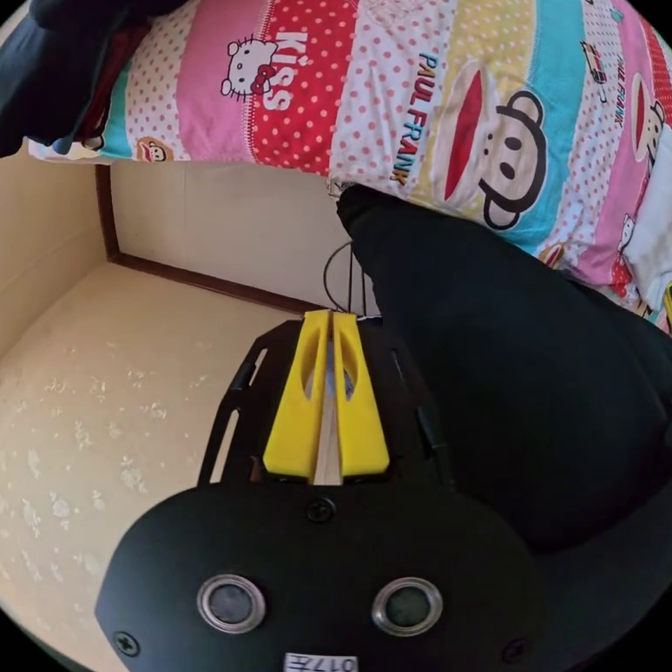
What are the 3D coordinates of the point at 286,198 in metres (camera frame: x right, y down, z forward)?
(-0.181, -0.508, 0.809)

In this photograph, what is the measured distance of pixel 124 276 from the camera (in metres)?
0.99

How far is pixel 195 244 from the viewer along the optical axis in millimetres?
995

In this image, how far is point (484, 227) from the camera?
0.944 ft

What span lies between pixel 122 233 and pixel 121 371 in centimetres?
85.3

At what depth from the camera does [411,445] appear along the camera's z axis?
68 mm

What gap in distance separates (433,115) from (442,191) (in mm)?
95

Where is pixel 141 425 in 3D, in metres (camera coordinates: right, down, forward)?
(-0.626, 0.303, 0.615)

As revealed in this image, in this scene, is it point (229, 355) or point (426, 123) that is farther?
point (229, 355)

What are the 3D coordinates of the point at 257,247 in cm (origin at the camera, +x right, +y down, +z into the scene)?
(-33.9, -37.6, 97.9)

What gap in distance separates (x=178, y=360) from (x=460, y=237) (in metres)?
0.95

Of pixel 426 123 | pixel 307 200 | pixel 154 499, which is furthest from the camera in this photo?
pixel 307 200

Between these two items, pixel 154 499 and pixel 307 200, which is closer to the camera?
pixel 154 499

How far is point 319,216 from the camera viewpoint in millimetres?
848

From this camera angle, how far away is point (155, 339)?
83.6cm

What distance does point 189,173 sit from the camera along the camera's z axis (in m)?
0.75

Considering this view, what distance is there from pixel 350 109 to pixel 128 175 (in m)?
1.24

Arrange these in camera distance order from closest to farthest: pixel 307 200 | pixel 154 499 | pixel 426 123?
pixel 426 123 < pixel 154 499 < pixel 307 200

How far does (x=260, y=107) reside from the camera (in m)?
0.20

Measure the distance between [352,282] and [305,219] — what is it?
338 millimetres

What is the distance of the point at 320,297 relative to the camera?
1130mm

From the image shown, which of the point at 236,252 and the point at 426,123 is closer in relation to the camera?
the point at 426,123

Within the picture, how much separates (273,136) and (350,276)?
0.81 m
